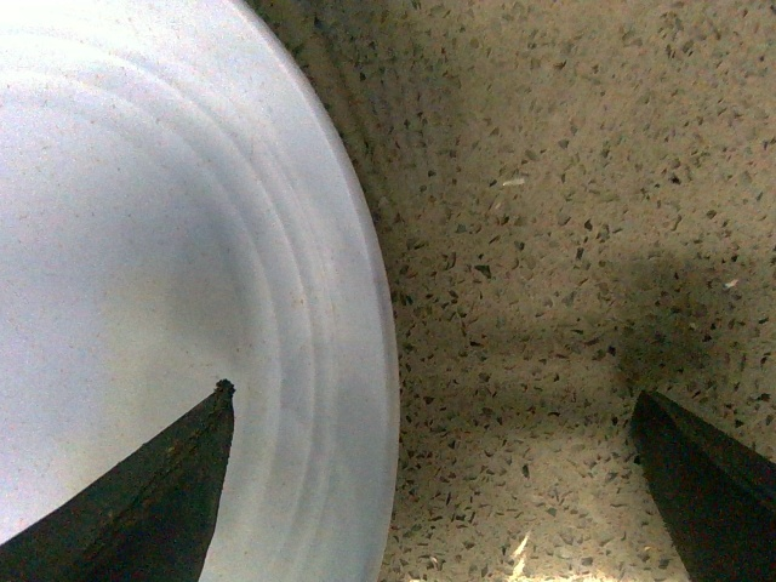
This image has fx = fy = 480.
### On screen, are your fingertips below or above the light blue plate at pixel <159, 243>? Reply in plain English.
The fingertips appear below the light blue plate at pixel <159, 243> in the picture.

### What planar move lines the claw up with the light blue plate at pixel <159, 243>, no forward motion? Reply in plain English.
62 mm left and 24 mm up in the gripper's frame.

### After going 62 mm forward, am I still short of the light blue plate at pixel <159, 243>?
no

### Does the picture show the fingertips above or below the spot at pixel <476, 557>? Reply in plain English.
The fingertips appear above the spot at pixel <476, 557> in the picture.

